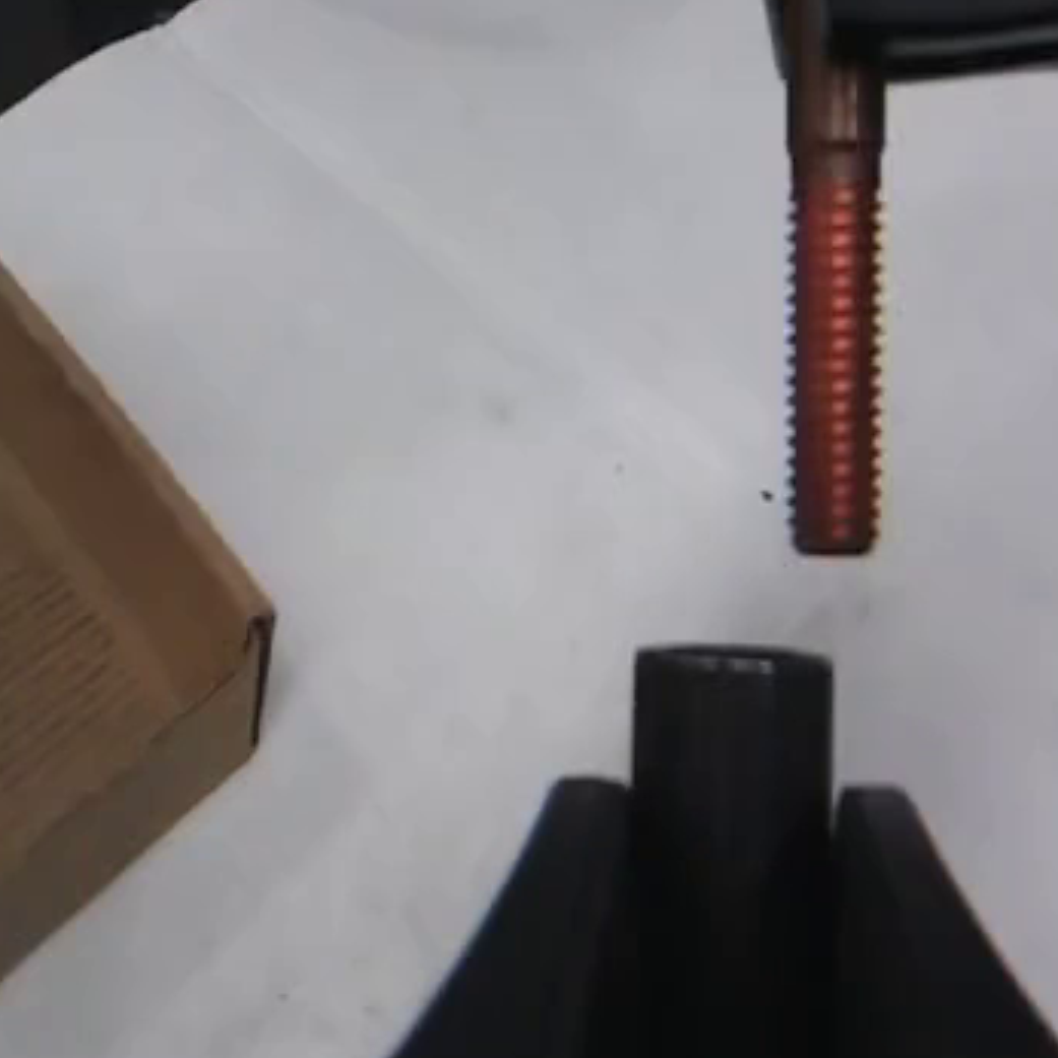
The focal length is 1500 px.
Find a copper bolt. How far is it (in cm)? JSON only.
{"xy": [836, 123], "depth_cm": 12.2}
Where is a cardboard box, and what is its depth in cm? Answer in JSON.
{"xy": [1, 641], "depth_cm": 30.2}
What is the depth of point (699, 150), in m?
0.45
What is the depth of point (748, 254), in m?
0.42
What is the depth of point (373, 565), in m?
0.34
